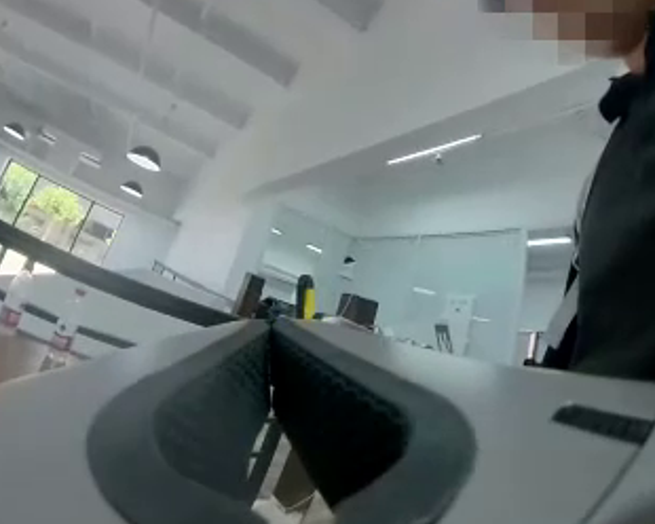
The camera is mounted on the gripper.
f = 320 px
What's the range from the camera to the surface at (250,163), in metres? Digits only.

3.739

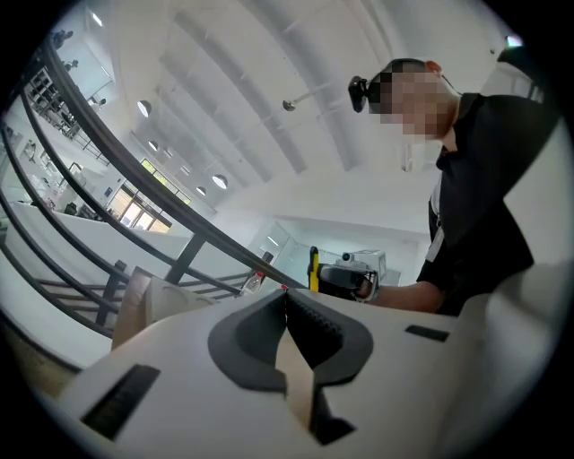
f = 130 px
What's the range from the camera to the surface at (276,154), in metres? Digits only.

3.639

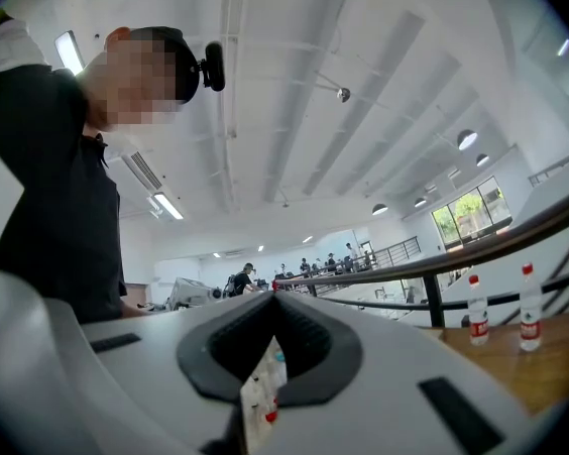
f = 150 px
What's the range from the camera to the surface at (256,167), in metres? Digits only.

3.452

